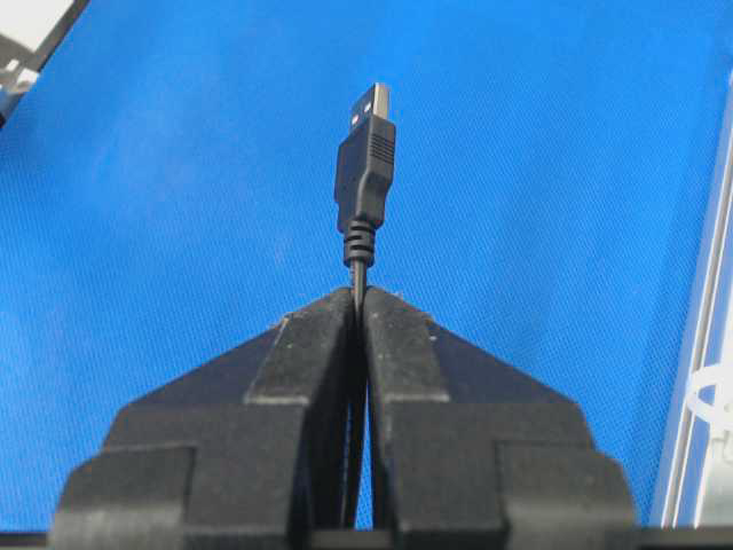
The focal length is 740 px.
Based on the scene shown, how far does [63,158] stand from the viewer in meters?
0.252

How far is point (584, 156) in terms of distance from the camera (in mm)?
265

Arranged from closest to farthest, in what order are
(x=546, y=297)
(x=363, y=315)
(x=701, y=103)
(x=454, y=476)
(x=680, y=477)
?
(x=454, y=476)
(x=363, y=315)
(x=680, y=477)
(x=546, y=297)
(x=701, y=103)

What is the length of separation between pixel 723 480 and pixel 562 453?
14.0 centimetres

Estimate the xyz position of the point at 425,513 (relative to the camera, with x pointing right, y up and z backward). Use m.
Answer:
(0.007, -0.024, -0.077)

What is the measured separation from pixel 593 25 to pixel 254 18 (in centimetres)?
13.1

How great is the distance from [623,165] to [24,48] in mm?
220

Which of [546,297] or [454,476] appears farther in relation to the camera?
[546,297]

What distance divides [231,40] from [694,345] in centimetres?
19.1

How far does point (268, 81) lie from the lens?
26.9 cm

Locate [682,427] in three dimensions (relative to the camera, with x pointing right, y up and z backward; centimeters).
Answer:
(9.3, -4.1, -21.7)

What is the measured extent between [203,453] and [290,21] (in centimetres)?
23.2

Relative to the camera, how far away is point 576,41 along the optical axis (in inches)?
11.25

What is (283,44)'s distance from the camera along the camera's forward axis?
276 mm

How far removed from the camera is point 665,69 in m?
0.283

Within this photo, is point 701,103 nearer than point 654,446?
No

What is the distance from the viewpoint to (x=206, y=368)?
106 millimetres

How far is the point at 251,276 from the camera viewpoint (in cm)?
23.8

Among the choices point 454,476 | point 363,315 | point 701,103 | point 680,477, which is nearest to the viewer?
point 454,476

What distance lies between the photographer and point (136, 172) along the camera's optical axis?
0.825ft

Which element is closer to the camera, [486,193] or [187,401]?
[187,401]

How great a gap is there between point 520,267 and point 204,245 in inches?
4.09

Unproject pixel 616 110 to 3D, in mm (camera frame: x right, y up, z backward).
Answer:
(94, 65, -274)
